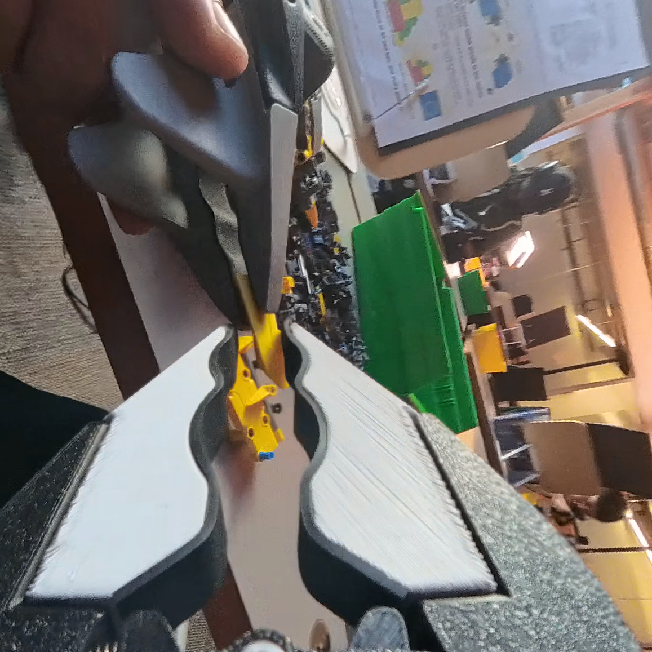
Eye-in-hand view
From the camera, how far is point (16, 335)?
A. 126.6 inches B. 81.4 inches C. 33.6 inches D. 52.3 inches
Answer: C
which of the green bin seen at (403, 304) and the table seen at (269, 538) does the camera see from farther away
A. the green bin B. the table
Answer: A
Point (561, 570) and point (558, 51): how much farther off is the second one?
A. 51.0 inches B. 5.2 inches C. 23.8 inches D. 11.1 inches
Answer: C
